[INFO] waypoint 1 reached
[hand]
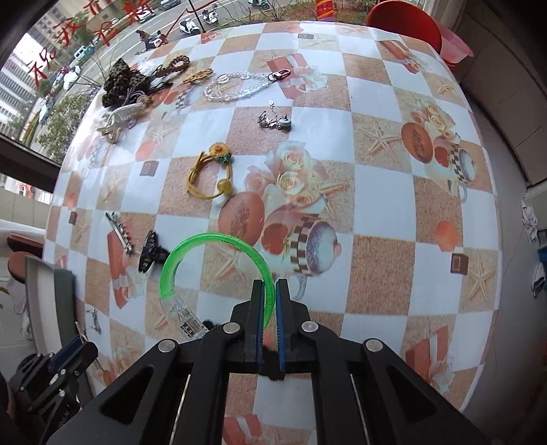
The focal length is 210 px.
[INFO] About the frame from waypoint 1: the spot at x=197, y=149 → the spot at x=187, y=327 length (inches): 6.9
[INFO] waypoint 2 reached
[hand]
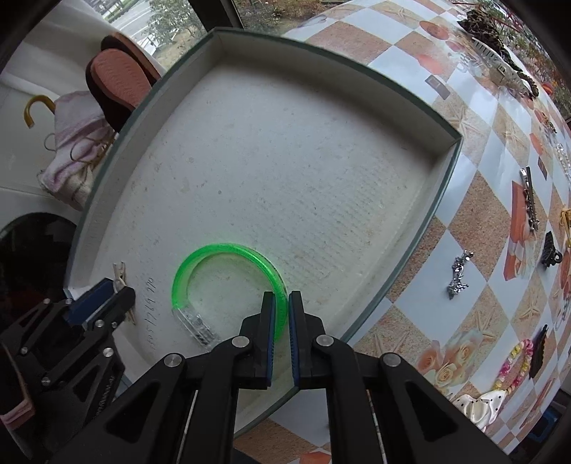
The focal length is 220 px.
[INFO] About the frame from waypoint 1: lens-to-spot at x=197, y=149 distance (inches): 8.1
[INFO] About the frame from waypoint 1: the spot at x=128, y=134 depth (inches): 9.2
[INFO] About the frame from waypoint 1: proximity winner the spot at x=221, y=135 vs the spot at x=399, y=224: spot at x=399, y=224
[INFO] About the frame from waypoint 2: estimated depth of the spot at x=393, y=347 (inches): 5.0
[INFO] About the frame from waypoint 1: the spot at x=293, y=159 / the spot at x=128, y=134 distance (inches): 9.7
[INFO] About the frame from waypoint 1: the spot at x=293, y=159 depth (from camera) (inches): 7.3
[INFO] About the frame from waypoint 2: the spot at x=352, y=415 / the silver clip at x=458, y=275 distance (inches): 5.5
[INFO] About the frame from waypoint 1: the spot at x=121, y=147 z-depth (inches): 9.1
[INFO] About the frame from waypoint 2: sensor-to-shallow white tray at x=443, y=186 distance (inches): 3.6
